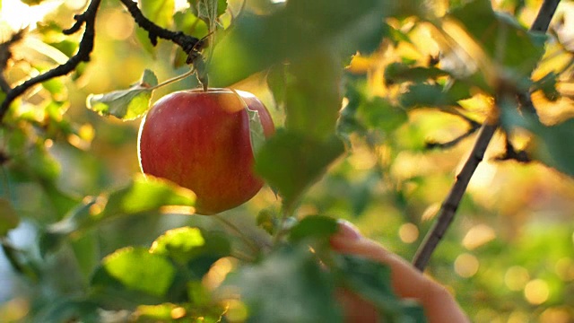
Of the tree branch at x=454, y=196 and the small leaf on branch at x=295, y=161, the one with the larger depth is the tree branch.
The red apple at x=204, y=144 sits 765 mm from the camera.
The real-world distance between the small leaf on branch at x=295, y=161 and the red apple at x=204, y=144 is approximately 199 mm.
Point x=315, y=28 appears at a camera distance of 511 mm.
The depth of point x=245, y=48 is 531 mm.
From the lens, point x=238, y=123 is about 768 mm away.
